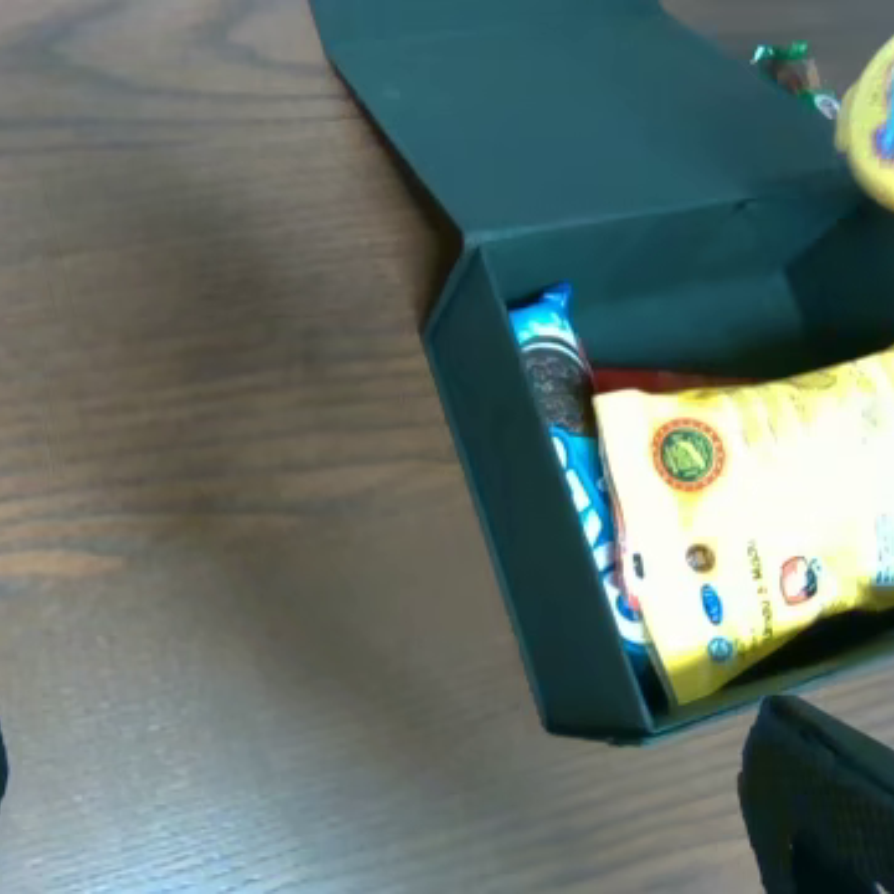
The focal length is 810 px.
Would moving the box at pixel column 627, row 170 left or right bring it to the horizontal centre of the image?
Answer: left
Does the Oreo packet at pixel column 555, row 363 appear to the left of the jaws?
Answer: no
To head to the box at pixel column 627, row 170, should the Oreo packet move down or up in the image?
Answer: up
